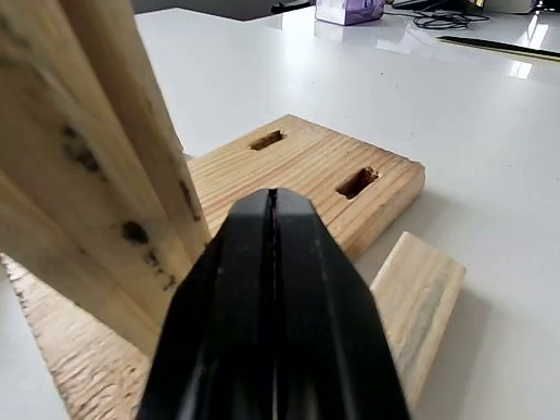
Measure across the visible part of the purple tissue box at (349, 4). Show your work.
Actual size ≈ 14.9 cm
Opposite edges: (316, 4), (384, 4)
Size in the image = 384 - 316 = 68 px
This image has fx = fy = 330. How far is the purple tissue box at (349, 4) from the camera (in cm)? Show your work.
Depth = focal length · actual size / size in the image = 330 · 14.9 / 68 = 72.3 cm
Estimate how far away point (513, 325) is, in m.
0.164
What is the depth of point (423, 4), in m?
0.785
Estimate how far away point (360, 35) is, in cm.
62.0
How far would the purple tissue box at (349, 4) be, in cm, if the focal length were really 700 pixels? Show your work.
Depth = focal length · actual size / size in the image = 700 · 14.9 / 68 = 153.4 cm
